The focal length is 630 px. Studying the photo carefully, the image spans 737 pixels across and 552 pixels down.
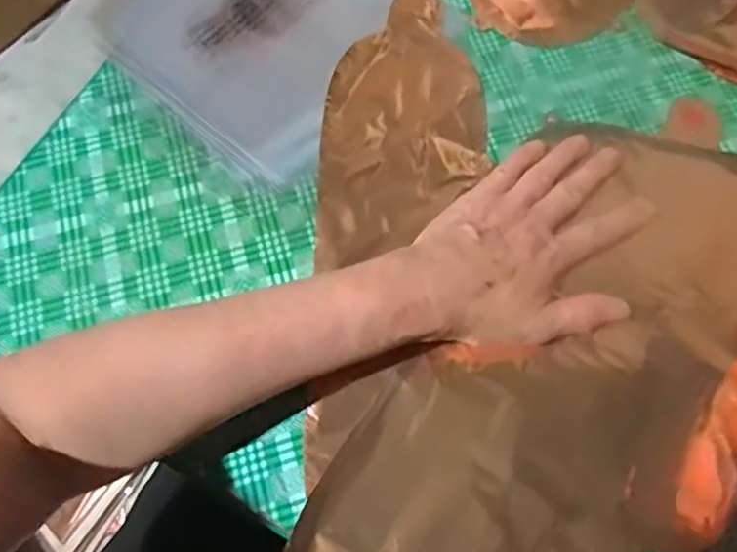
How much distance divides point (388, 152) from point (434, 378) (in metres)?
0.160

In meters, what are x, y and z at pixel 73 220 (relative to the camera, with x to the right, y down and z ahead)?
(-0.199, -0.038, 0.421)

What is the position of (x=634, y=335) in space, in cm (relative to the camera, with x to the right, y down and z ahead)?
(16.7, 3.7, 40.7)

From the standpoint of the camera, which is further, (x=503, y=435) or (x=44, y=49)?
(x=44, y=49)

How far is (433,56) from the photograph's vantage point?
0.463 m

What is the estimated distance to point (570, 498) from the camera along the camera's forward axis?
371 millimetres

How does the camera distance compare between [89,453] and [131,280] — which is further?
[131,280]

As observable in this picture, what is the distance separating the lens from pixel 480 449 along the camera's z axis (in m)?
0.380

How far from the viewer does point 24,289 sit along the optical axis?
40.6 centimetres

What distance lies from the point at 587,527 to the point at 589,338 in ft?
0.360

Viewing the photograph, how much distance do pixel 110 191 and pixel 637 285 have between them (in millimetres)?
357

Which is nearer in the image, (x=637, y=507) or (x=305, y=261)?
(x=637, y=507)

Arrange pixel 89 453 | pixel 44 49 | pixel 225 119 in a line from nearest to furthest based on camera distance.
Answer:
1. pixel 89 453
2. pixel 225 119
3. pixel 44 49

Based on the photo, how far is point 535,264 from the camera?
1.297ft

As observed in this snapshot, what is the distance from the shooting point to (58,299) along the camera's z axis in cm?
40.3

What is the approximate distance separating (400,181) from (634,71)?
0.663 ft

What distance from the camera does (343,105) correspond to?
44.6cm

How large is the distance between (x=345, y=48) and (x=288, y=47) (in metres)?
0.043

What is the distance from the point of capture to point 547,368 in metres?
0.411

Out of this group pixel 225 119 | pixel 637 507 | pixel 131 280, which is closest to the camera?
pixel 637 507

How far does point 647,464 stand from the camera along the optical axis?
394 millimetres

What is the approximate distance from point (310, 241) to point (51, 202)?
180mm

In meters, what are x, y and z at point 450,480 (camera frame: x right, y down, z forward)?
(0.047, 0.116, 0.376)
